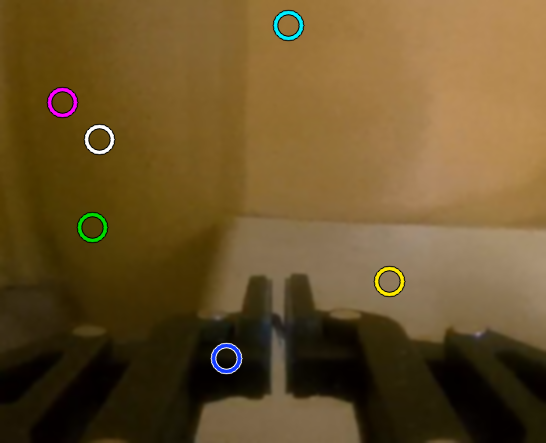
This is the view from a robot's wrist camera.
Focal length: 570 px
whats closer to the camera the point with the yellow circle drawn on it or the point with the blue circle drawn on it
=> The point with the blue circle drawn on it is closer to the camera.
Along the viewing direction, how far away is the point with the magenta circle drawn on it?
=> Its depth is about 67.7 cm.
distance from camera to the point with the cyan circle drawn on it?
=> It's roughly 47.1 cm from the lens.
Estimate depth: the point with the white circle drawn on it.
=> Close to 65.7 cm.
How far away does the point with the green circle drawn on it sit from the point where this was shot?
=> I'd estimate 76.1 cm.
